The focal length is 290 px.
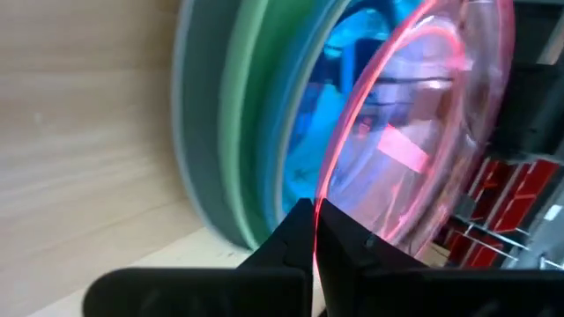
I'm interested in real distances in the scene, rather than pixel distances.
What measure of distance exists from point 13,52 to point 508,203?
170.96 inches

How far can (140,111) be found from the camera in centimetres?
11.3

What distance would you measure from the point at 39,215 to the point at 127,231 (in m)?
0.036

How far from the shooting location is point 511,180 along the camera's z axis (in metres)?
3.264

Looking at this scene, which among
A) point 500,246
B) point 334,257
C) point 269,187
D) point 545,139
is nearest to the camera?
point 334,257

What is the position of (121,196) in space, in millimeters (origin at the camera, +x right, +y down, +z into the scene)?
(-69, 16, 121)

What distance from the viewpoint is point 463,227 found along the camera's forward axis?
3.968m

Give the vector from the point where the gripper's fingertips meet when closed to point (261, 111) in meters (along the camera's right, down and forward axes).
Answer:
(-0.020, -0.039, 0.010)

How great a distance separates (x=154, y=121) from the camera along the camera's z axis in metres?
0.119

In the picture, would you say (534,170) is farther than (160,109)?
Yes

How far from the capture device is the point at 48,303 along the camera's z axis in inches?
4.55

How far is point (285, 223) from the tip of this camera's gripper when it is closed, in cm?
3.0

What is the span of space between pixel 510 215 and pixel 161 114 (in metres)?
4.526

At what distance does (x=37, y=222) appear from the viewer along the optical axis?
0.101 meters

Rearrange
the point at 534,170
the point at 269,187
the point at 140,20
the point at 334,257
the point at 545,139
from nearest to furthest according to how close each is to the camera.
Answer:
the point at 334,257 < the point at 140,20 < the point at 269,187 < the point at 545,139 < the point at 534,170

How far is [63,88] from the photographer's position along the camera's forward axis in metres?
0.091

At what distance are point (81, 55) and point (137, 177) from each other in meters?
0.052

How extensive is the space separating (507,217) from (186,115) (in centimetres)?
453.1

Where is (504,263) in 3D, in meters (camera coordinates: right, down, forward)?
(3.009, 1.414, 3.835)

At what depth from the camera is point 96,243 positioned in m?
0.121

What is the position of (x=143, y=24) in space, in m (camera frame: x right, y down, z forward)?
(-0.050, -0.049, 0.101)

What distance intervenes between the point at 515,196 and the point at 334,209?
14.379ft

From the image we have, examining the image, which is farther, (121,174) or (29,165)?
(121,174)

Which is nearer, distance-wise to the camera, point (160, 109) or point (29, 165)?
point (29, 165)

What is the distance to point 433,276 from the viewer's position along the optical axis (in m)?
0.035

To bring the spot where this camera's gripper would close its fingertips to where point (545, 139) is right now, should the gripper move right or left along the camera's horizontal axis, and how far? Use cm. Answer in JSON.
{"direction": "right", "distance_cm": 21.3}

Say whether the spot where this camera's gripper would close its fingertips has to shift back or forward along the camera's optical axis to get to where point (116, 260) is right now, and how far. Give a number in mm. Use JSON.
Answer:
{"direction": "forward", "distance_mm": 22}
